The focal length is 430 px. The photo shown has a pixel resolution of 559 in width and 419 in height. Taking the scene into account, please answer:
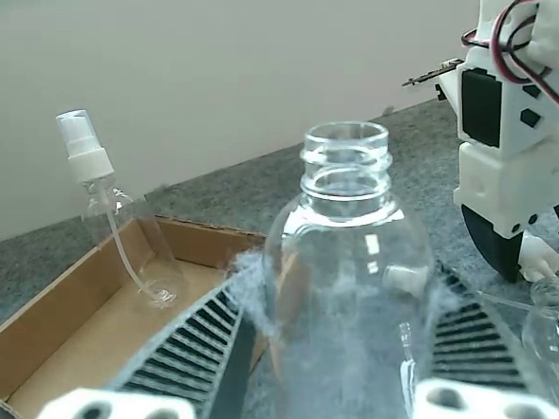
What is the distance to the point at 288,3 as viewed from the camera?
40.2 centimetres

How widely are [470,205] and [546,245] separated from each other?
2.68 inches

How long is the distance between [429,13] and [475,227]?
0.29m

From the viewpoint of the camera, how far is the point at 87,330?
1.004ft

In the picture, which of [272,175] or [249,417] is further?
[272,175]

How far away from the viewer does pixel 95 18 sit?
372 mm

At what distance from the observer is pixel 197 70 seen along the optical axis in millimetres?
412

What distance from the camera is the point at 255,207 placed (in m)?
0.40

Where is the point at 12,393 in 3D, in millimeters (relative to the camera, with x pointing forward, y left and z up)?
(269, 167, -115)

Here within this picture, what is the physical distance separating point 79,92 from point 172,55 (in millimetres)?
92

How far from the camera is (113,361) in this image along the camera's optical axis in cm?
28.0

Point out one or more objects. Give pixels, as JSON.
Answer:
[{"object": "clear open-necked bottle", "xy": [345, 268]}]

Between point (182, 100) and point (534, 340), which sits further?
point (182, 100)

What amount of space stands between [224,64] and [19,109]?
191 millimetres

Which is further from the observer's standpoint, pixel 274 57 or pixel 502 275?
pixel 274 57

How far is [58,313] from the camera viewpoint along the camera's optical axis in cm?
29.0

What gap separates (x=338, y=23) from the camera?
421mm

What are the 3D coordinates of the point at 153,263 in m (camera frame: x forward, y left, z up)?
(0.291, 0.086, -0.036)
